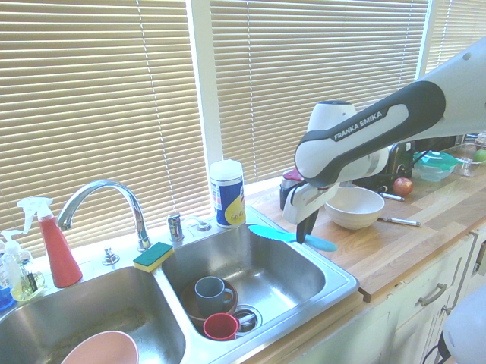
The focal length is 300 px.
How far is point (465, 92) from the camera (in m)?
0.357
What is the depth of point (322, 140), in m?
0.496
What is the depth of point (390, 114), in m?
0.406
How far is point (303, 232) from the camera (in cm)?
73.9
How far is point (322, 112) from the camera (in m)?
0.593
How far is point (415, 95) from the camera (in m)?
0.380
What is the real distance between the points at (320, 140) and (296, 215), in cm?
20.3
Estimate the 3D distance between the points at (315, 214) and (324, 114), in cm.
26.1
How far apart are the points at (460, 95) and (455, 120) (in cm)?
3.0
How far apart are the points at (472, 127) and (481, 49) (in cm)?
9.2
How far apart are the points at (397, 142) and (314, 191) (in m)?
0.264
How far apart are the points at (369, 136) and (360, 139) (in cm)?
1.4
